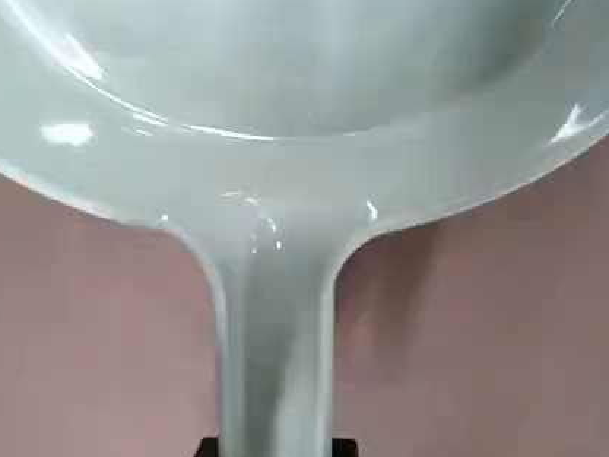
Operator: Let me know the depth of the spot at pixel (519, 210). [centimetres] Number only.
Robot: 20.0
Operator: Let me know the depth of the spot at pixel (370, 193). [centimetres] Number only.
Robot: 15.3
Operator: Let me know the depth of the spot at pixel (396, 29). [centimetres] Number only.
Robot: 17.2
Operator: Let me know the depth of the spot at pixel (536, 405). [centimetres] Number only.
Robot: 22.2
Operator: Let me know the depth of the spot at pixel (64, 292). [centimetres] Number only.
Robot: 22.4
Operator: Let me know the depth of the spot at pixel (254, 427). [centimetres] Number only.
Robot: 13.6
